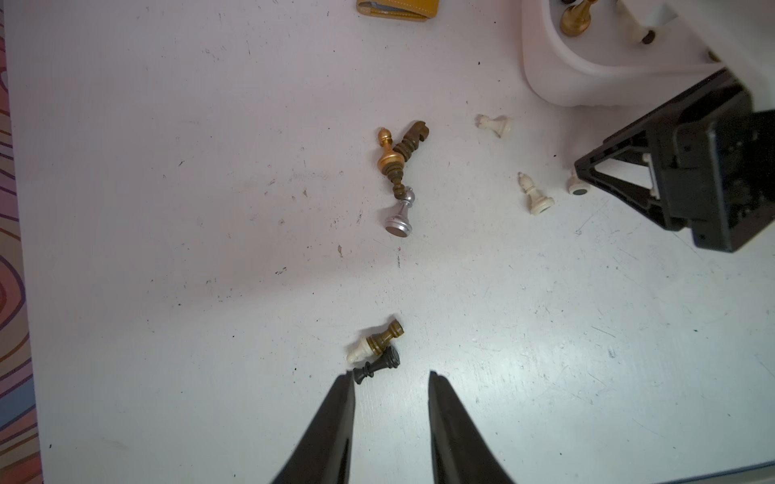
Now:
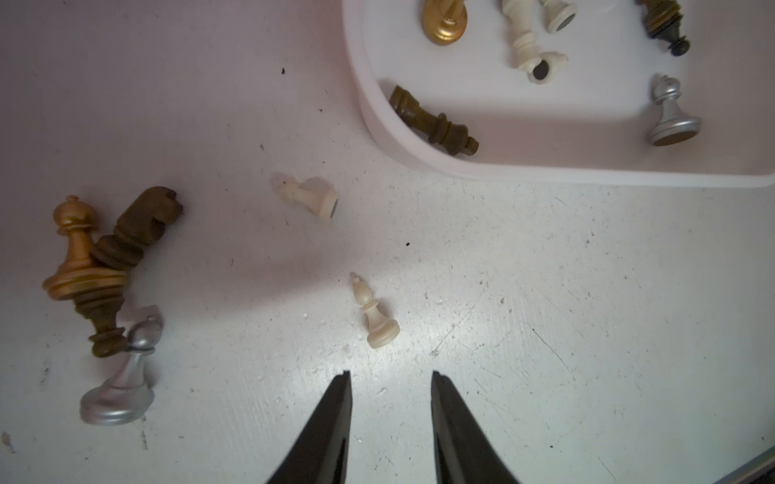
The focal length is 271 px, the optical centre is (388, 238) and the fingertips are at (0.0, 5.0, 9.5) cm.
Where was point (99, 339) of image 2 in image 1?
[396, 187]
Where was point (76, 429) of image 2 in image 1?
[369, 248]
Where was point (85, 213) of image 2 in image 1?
[389, 134]
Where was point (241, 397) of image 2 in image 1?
[450, 244]
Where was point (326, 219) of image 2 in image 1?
[505, 137]
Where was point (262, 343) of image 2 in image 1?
[463, 212]
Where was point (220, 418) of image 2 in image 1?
[438, 255]
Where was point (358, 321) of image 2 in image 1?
[522, 204]
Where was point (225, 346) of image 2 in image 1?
[443, 212]
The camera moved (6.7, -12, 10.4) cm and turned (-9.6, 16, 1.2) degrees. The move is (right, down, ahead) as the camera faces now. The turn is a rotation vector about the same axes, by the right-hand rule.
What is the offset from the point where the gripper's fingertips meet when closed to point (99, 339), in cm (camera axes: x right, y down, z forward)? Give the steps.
Same point in image 1: (396, 187)
Lens distortion: small
With the camera's turn undone = (396, 187) rotated by (9.6, -16, -1.2) degrees = (315, 136)
Shift in x = 315 − 99 = 216 px
Pixels from centre = 315 − 388 = -73 px
Depth = (focal length × move right − pixels from centre × move ahead) / shift = (271 × 6.7 − (-73) × 10.4) / 216 = (1815.7 − (-759.2)) / 216 = 2574.9 / 216 = 11.9 cm
Right of the camera ≈ -12.7 cm
Down from the camera ≈ 4.2 cm
Offset = (right, down, depth) − fingertips = (-12.7, 4.2, 11.9) − (0.0, 5.0, 9.5) = (-12.7, -0.8, 2.4) cm
If I closed now, would that point be between the fingertips? no
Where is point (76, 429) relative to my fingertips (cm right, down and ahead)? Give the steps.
Same point in image 1: (369, 248)
Lens distortion: small
With the camera's turn undone = (369, 248) rotated by (9.6, -16, -1.2) degrees = (288, 203)
Shift in y = 203 − 429 = -226 px
Pixels from centre = 203 − 238 = -35 px
Depth = (focal length × move down − pixels from centre × move ahead) / shift = (271 × (-12) − (-35) × 10.4) / (-226) = (-3252 − (-364)) / (-226) = -2888 / (-226) = 12.8 cm
Right of the camera ≈ -14.8 cm
Down from the camera ≈ 8.5 cm
Offset = (right, down, depth) − fingertips = (-14.8, 8.5, 12.8) − (0.0, 5.0, 9.5) = (-14.8, 3.5, 3.3) cm
If I closed now, would that point be between the fingertips? no
